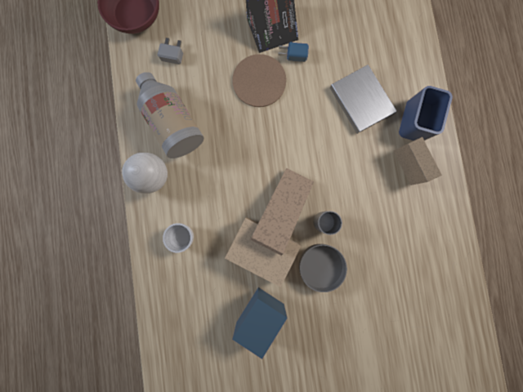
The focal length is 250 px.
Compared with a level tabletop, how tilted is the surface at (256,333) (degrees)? roughly 0°
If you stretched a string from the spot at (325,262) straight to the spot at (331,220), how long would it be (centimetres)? roughly 7.2 centimeters
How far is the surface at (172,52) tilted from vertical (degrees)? roughly 89°
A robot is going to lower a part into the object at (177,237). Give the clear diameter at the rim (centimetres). roughly 4.2 centimeters
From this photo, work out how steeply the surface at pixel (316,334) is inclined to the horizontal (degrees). roughly 0°
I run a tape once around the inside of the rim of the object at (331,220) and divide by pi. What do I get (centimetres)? roughly 3.5 centimeters
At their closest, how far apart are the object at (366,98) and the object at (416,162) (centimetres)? roughly 5.6 centimeters
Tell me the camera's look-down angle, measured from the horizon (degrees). roughly 86°
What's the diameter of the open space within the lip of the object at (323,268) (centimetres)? roughly 7.3 centimeters
